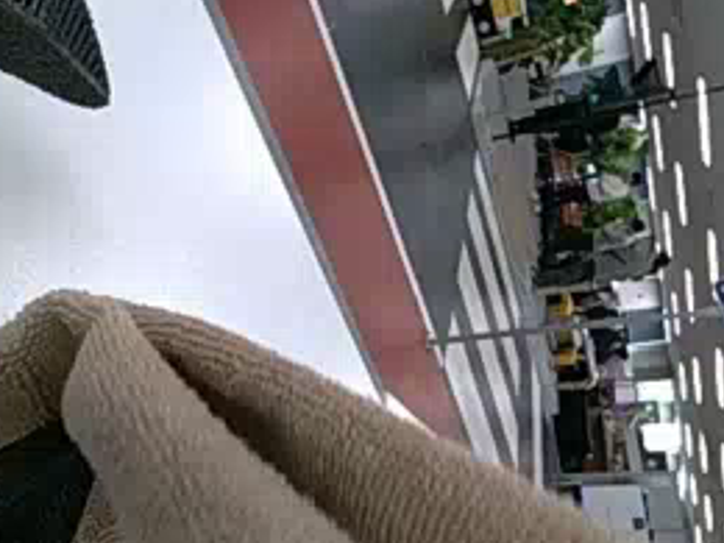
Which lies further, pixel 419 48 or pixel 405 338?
pixel 419 48

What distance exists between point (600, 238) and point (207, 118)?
841.0 centimetres

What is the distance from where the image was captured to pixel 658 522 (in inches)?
304.66

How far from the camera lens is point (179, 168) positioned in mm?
314

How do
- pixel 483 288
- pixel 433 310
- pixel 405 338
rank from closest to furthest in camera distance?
pixel 405 338
pixel 433 310
pixel 483 288

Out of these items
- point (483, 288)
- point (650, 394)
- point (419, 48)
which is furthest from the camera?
point (650, 394)

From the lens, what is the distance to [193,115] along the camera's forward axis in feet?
1.087

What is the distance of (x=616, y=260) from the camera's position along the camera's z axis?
7.983 metres

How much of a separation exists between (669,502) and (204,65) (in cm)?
896.2

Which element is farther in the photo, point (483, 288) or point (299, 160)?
point (483, 288)

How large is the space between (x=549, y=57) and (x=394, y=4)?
4279mm

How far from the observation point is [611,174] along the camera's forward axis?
27.238 ft

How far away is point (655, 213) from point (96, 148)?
892.6 cm

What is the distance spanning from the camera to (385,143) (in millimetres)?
3566

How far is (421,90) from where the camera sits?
14.939ft

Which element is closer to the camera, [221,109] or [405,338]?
[221,109]

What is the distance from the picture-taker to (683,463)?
7.625 meters

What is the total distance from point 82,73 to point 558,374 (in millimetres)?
8285

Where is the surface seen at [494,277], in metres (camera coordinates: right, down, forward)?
(1.313, 0.054, 6.057)

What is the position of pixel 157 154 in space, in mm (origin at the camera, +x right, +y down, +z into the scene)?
(-103, -59, 298)

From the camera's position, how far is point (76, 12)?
15.3 cm

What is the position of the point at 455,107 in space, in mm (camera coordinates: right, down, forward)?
(869, -1542, 5642)

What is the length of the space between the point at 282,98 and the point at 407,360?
1.648 metres
